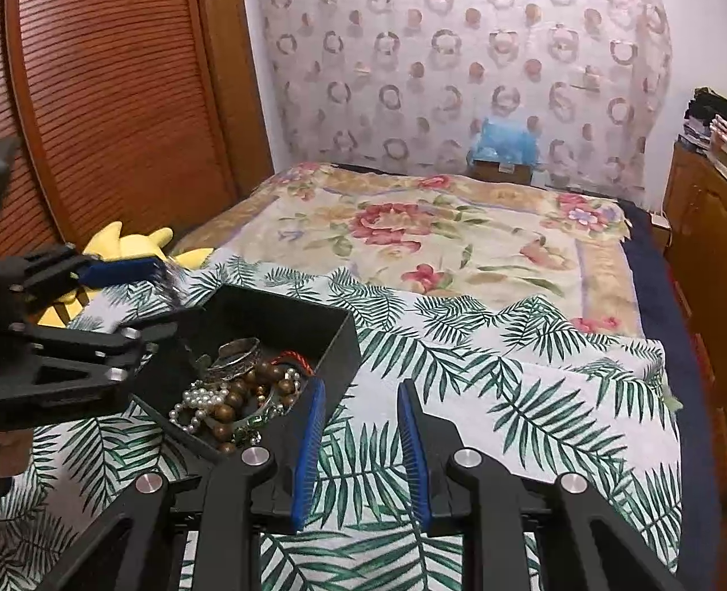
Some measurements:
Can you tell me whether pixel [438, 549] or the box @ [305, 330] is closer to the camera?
Pixel [438, 549], I think.

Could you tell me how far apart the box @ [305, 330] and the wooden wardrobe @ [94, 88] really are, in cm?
~104.6 cm

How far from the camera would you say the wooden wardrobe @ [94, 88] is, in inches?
Looks like 26.1 in.

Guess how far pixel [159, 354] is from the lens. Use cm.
Depth: 23.6 cm.

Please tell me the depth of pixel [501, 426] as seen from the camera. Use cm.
I'd estimate 22.0 cm.

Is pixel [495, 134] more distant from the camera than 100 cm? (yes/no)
Yes

